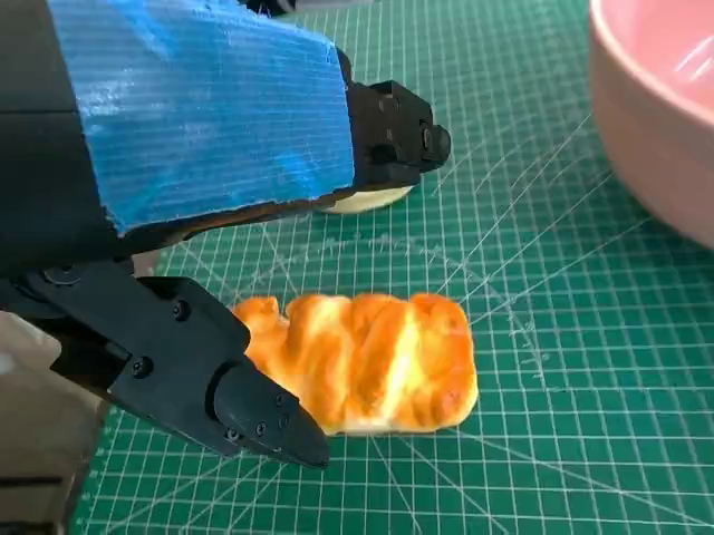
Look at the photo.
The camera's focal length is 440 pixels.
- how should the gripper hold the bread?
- gently, without squashing it
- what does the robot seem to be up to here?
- it looks like it's getting ready to pick up the bread.
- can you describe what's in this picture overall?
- a black gripper with blue tape on one finger is reaching over a green cutting mat with white grid lines. a golden-brown bread loaf, possibly a toy, sits below it, and part of a pink bowl shows at the upper right. a pale rounded object is mostly hidden behind the gripper.
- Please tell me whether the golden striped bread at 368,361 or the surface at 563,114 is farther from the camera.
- the surface at 563,114
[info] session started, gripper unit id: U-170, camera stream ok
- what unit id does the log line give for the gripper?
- the log gives the gripper's unit id as U-170.
